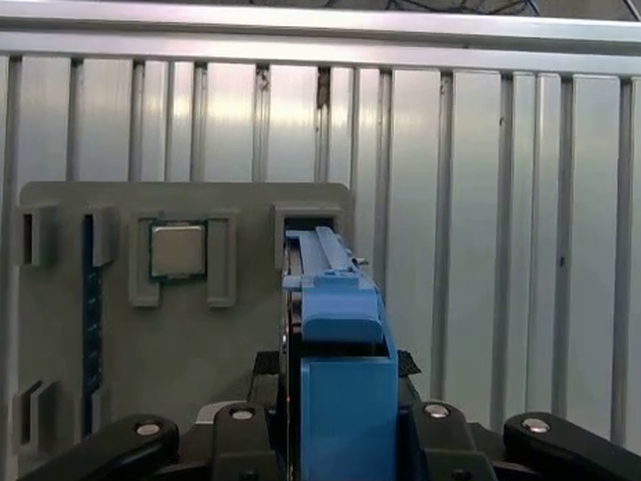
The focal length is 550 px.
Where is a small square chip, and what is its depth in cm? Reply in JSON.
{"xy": [177, 249], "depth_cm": 33.3}
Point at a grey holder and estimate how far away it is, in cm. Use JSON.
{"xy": [62, 228], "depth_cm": 34.1}
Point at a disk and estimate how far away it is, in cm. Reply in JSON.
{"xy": [339, 353], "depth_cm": 12.4}
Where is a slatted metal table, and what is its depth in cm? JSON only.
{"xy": [546, 173], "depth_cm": 35.8}
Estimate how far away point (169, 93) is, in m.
0.356
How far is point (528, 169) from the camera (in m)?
0.358
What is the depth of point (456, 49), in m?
0.360
